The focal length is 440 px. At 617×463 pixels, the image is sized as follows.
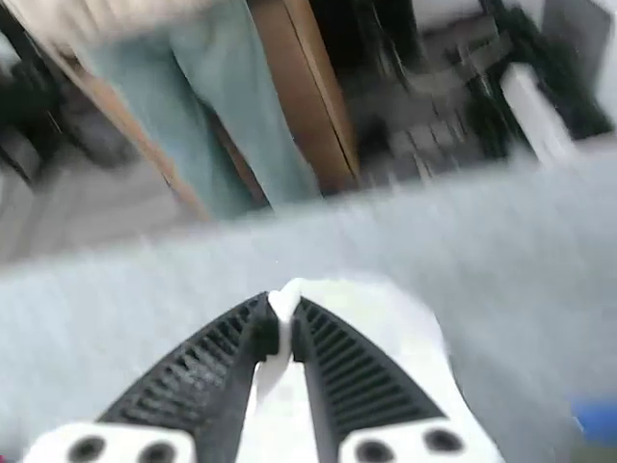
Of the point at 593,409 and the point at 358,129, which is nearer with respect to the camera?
the point at 593,409

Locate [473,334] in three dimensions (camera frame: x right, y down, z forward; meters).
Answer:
(0.109, 0.068, 0.279)

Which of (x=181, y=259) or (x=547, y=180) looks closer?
(x=547, y=180)

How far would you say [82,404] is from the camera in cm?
36.3

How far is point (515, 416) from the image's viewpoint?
0.251m

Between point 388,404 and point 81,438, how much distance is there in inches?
2.15

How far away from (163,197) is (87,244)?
1.034 ft

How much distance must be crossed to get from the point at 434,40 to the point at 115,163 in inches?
48.04

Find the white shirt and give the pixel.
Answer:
[376, 313]

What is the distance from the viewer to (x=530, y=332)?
10.54 inches

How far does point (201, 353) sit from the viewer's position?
9.8 cm

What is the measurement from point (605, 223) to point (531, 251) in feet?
0.158

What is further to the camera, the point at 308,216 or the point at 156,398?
the point at 308,216

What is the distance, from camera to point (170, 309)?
37.7 centimetres

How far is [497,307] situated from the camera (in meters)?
0.281

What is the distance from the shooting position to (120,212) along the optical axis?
5.053 feet

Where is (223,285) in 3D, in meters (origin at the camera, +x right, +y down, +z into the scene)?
(-0.067, 0.050, 0.368)

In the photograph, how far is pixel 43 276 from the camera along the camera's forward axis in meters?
0.455
